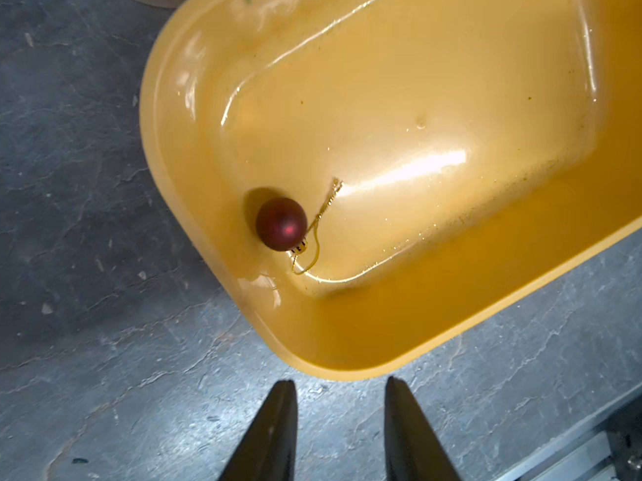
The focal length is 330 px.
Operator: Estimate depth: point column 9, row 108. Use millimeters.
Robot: It's 175 millimeters away.
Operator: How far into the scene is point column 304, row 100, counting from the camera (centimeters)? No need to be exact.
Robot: 18 centimeters, roughly.
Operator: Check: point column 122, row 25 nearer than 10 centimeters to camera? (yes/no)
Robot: no
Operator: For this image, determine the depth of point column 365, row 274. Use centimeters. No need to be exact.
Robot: Maybe 20 centimeters.
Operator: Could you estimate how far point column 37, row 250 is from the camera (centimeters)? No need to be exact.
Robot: I'd say 17 centimeters.
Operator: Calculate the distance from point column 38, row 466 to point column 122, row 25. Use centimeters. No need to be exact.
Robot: Looks like 22 centimeters.
